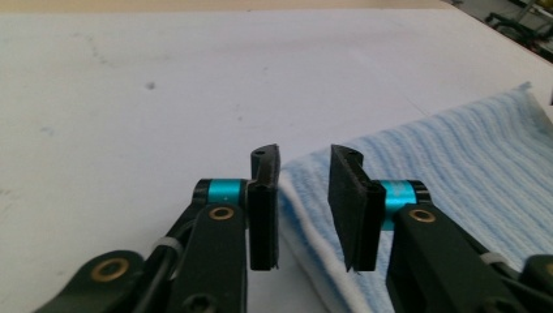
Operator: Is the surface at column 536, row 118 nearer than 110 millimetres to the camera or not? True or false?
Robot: false
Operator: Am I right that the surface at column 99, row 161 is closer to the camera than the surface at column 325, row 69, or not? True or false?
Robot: true
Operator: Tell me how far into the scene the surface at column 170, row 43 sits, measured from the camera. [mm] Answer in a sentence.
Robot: The surface at column 170, row 43 is at a depth of 208 millimetres.
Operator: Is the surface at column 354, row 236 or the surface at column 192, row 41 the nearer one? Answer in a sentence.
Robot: In the comparison between the surface at column 354, row 236 and the surface at column 192, row 41, the closer to the camera is the surface at column 354, row 236.
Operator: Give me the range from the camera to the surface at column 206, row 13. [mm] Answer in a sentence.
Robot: In this image, the depth of the surface at column 206, row 13 is roughly 251 millimetres.
